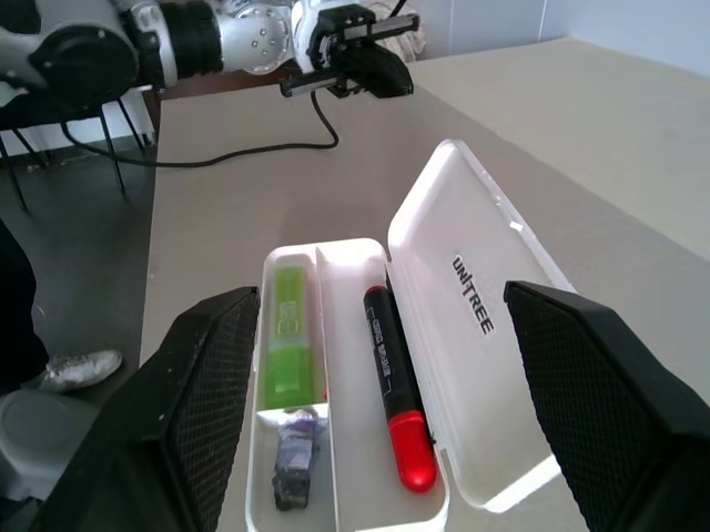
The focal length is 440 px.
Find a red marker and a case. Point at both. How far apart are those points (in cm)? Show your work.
Red marker: pixel (407, 431), depth: about 20.9 cm
Case: pixel (459, 238), depth: about 24.5 cm
Gap across the image: about 10.1 cm
Depth gap = 24.5 - 20.9 = 3.6 cm
Distance = sqrt(gap across the image^2 + depth gap^2) = sqrt(10.1^2 + 3.6^2) = 10.7 cm
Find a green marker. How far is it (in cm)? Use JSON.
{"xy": [290, 365], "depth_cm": 24.9}
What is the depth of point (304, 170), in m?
0.46
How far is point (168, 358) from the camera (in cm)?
6.7
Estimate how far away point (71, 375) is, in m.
1.04
